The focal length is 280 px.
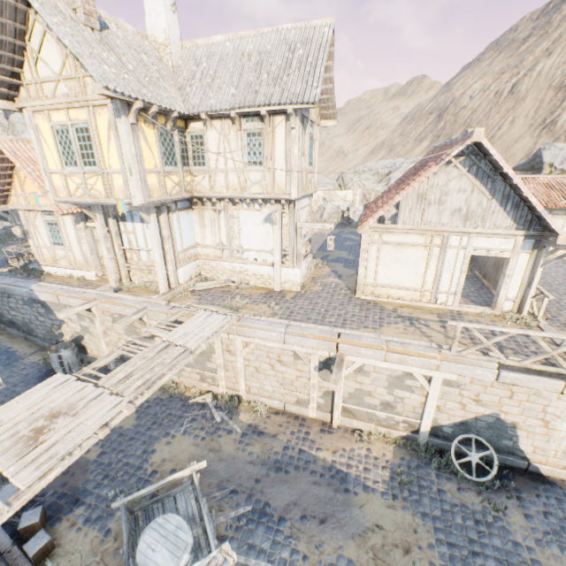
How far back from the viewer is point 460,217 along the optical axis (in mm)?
9672

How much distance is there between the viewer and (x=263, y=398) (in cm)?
1066

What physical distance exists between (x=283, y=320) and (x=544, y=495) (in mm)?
8751

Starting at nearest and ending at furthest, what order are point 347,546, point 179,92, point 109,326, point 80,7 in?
point 347,546, point 80,7, point 179,92, point 109,326

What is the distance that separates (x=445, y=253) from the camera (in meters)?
10.3

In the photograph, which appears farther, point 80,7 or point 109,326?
point 109,326

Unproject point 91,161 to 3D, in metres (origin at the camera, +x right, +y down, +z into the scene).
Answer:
(-6.35, -4.04, 9.39)

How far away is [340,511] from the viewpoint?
743cm

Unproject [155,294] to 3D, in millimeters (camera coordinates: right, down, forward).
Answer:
(-5345, 499, 11836)

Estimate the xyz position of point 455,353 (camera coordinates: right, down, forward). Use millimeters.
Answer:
(4858, 1986, 7992)

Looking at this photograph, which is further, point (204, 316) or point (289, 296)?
point (289, 296)

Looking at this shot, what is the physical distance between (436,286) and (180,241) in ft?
35.1

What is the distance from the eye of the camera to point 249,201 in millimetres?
11594

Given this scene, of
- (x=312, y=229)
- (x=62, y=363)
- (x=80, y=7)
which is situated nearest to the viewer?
(x=80, y=7)

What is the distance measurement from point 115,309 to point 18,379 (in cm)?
552

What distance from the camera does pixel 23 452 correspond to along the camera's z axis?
17.0 feet

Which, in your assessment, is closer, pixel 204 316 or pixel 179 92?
pixel 204 316

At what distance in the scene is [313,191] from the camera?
13.2 m

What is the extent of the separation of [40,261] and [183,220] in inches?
351

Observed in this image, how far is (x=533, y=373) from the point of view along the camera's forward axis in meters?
7.49

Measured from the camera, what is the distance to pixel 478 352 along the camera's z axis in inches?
326

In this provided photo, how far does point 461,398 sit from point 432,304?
3.79 metres

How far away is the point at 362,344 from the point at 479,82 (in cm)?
7875
